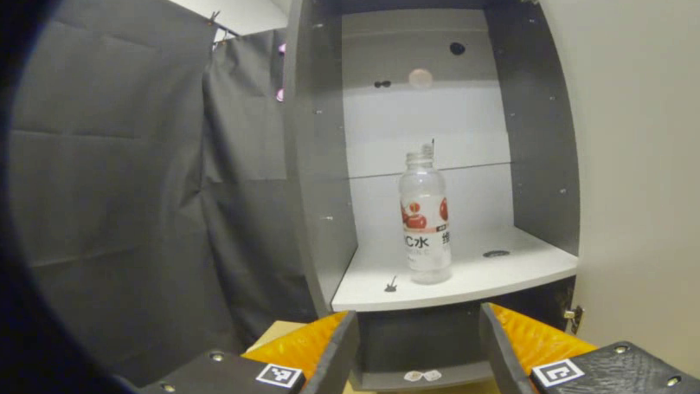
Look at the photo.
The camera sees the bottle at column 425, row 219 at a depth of 359 mm.
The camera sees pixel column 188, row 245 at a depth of 913 mm.
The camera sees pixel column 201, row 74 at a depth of 1046 mm.
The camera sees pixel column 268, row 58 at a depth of 1131 mm.
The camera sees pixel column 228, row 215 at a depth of 999 mm.
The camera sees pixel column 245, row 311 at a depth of 1048 mm.
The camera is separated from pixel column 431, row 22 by 555 mm.
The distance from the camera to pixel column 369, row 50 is 587 mm.
